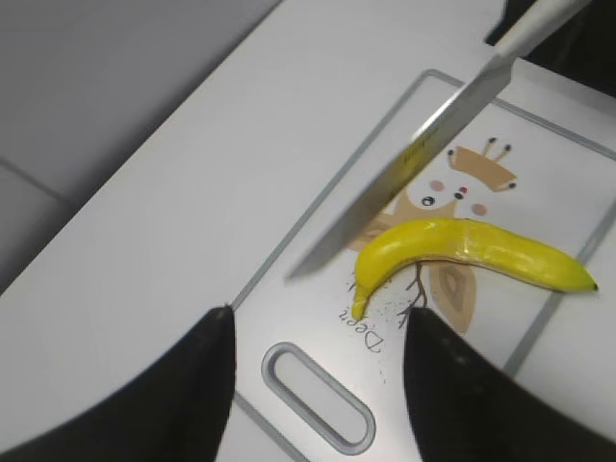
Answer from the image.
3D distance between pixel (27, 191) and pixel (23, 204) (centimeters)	1.7
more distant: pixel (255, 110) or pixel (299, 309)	pixel (255, 110)
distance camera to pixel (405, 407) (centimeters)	37.8
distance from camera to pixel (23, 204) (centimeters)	51.9
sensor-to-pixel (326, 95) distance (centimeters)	51.2
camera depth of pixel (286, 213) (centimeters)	47.3
